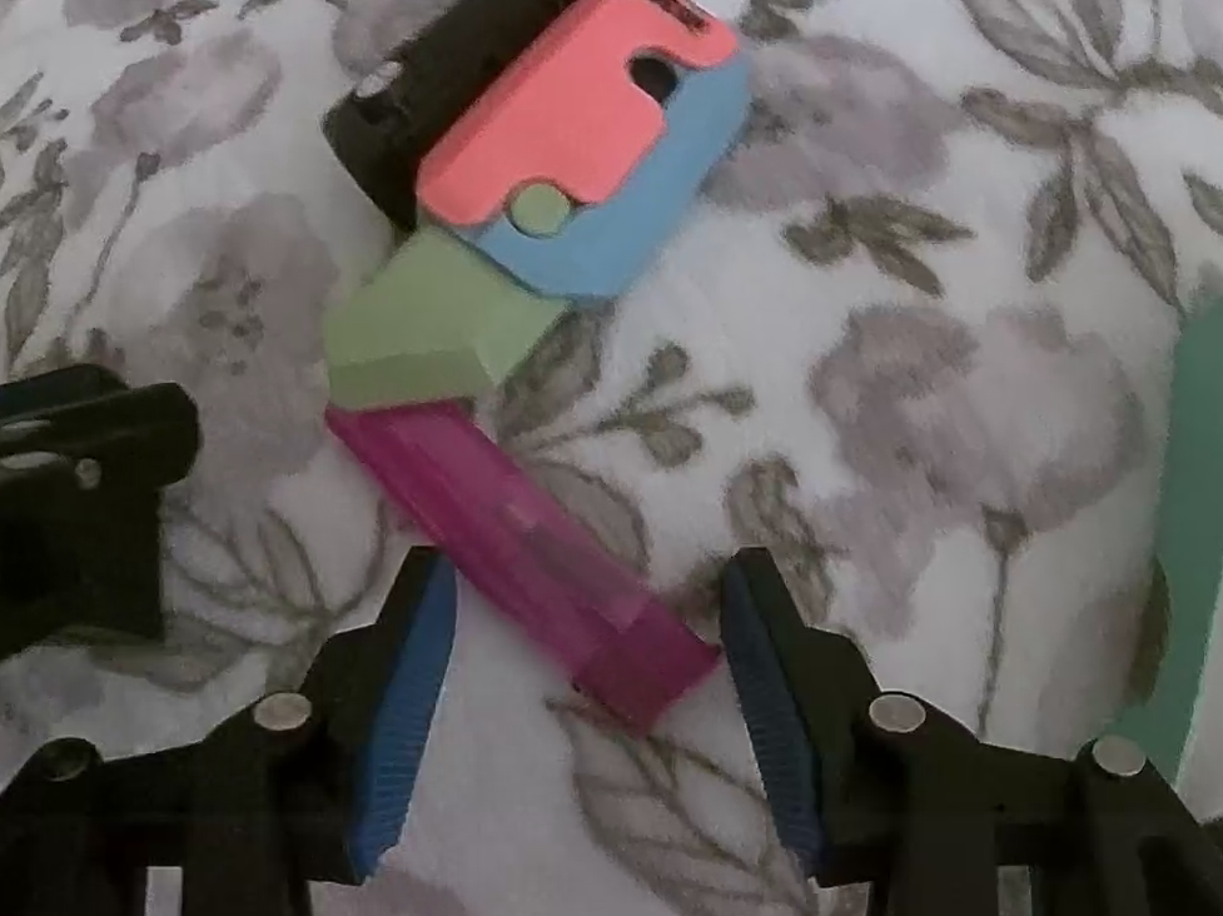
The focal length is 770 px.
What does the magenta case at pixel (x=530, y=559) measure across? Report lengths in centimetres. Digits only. 2.0
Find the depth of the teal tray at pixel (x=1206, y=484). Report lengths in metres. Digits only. 0.100
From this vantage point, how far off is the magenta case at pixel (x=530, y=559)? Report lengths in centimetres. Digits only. 12.2
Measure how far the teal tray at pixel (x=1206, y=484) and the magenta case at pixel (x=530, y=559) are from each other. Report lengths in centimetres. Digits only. 12.0
